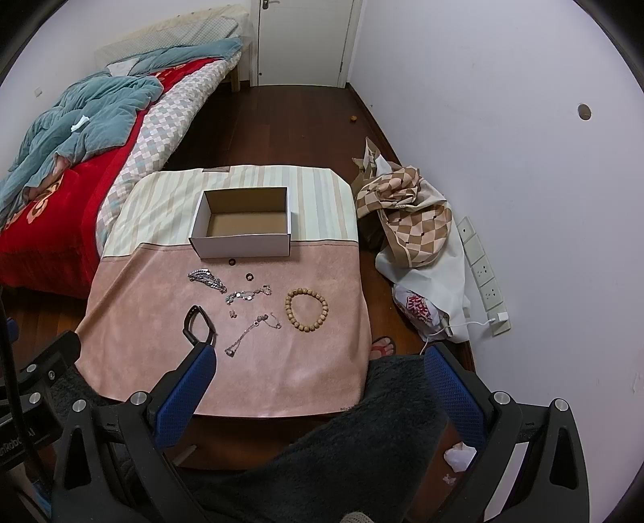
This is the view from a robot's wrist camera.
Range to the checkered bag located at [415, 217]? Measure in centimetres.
Estimated at 86.1 cm.

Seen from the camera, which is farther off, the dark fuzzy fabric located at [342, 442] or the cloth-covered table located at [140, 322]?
I'd go with the cloth-covered table.

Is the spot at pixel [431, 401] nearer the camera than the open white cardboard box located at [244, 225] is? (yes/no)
Yes.

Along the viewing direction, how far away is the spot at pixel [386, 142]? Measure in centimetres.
138.2 cm or so.

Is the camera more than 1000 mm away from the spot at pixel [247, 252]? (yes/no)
No.

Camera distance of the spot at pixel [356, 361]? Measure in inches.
It's 15.6 in away.

